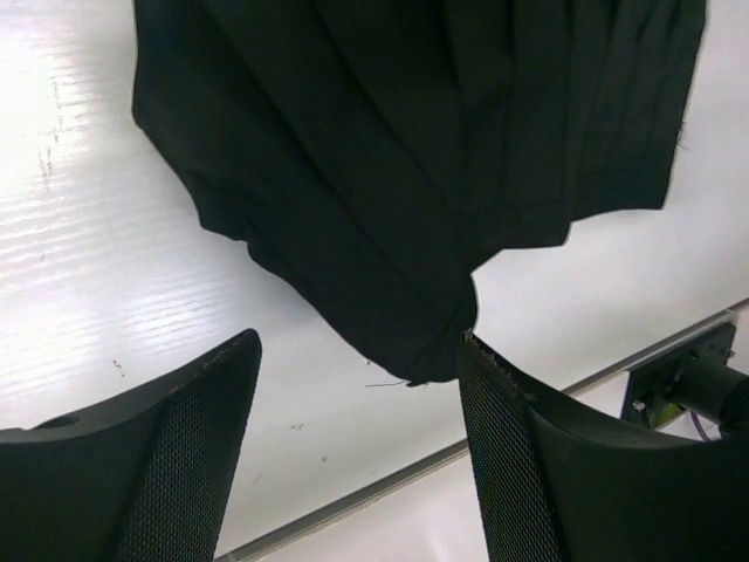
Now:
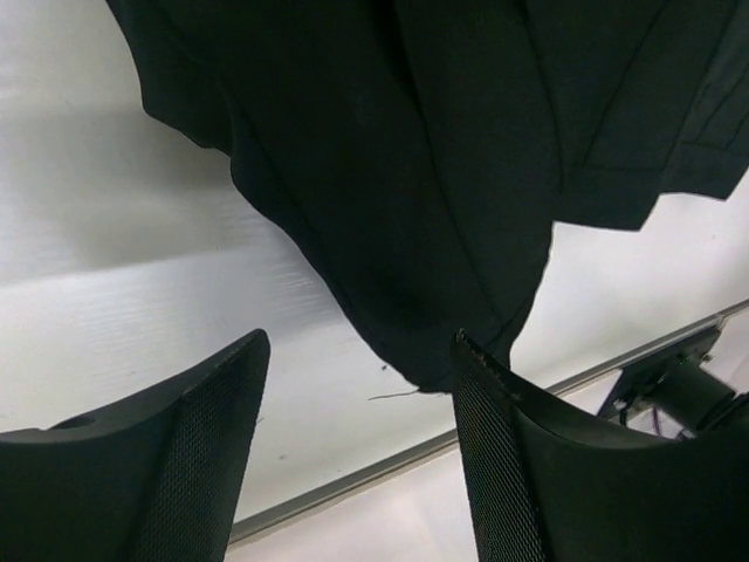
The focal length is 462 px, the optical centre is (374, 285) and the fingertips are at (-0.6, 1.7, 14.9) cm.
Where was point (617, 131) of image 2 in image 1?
[521, 179]
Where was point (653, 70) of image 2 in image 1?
[530, 138]
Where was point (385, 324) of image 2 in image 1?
[358, 323]
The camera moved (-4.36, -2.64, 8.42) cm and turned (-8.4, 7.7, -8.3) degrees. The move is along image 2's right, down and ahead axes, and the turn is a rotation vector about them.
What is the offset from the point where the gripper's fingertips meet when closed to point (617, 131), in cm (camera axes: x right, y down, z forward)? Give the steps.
In image 1: (521, 179)
Lens distortion: small
With the camera's turn undone = (521, 179) rotated by (8.4, -7.7, 8.3) degrees = (478, 129)
Shift in x = 478 - 617 = -139 px
Pixels from centre = 478 - 374 = 104 px
Depth = (focal length * move right - pixels from centre * move ahead) / shift = (462 * (-4.36) - 104 * 8.42) / (-139) = (-2014.32 - 875.68) / (-139) = -2890 / (-139) = 20.8 cm
Right of the camera ~ 11.1 cm
Down from the camera ~ -7.0 cm
From the fingertips = (right, down, depth) - fingertips = (11.1, -7.0, 20.8) - (-0.6, 1.7, 14.9) = (11.7, -8.7, 5.9) cm
Between the fingers? no
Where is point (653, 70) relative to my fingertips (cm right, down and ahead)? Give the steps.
In image 1: (530, 138)
Lens distortion: small
With the camera's turn undone = (530, 138) rotated by (8.4, -7.7, 8.3) degrees = (495, 88)
Shift in x = 495 - 653 = -158 px
Pixels from centre = 495 - 374 = 121 px
Depth = (focal length * move right - pixels from centre * move ahead) / shift = (462 * (-4.36) - 121 * 8.42) / (-158) = (-2014.32 - 1018.82) / (-158) = -3033.14 / (-158) = 19.2 cm
Right of the camera ~ 11.8 cm
Down from the camera ~ -9.1 cm
From the fingertips = (right, down, depth) - fingertips = (11.8, -9.1, 19.2) - (-0.6, 1.7, 14.9) = (12.4, -10.8, 4.3) cm
Between the fingers? no
